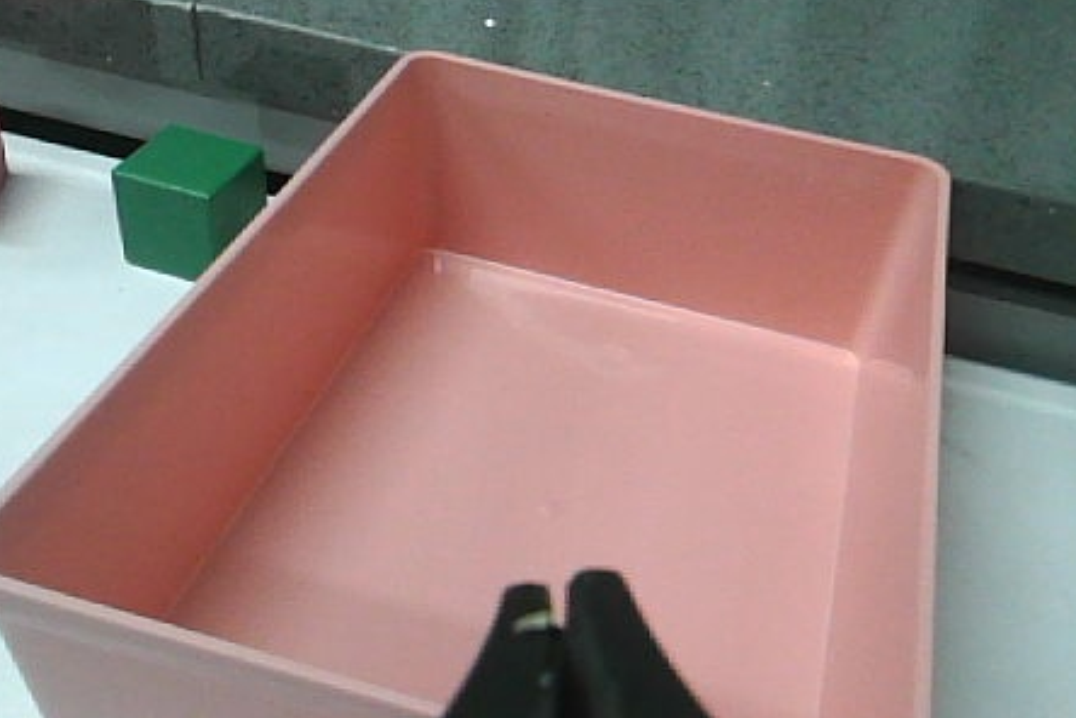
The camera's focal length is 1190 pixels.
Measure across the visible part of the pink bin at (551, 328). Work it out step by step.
Physical size ≈ 25.4 cm
Opposite edges: (51, 440), (935, 473)
Apparent size = √((935 − 51)² + (473 − 440)²) = 885 px
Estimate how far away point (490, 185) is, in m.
0.554
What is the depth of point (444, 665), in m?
0.398
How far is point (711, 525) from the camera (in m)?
0.462
